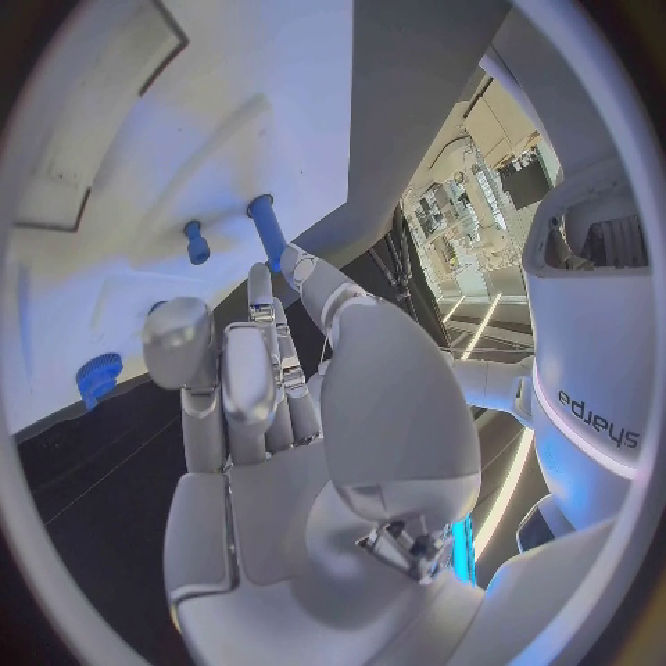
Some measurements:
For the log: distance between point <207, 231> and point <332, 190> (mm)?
Estimated: 126 millimetres.

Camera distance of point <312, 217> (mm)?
Around 201 millimetres.

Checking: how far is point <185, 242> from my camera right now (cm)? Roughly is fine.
10 centimetres.

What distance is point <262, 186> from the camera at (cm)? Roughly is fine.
Looks like 11 centimetres.

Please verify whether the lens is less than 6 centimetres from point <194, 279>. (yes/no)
no

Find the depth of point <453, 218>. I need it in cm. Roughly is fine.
The camera is 279 centimetres from point <453, 218>.

